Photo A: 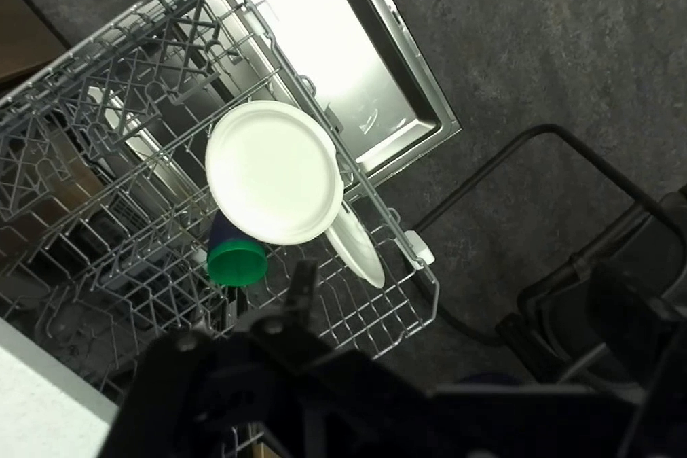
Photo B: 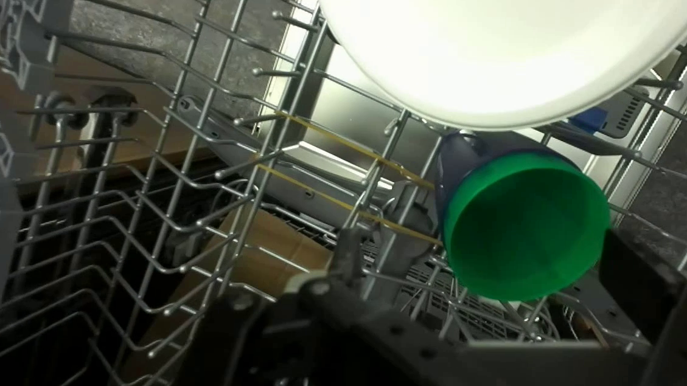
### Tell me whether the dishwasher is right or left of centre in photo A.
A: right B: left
B

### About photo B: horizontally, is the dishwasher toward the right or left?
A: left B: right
B

